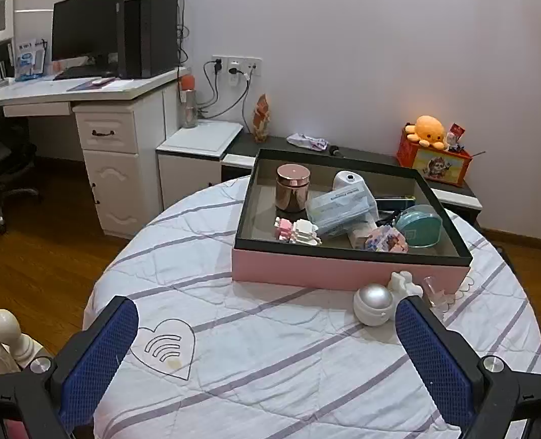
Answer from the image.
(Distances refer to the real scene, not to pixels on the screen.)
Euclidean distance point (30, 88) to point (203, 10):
3.3 ft
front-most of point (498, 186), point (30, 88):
Point (30, 88)
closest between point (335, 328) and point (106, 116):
Point (335, 328)
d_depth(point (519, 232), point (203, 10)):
1.2 ft
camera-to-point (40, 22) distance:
4.3 ft
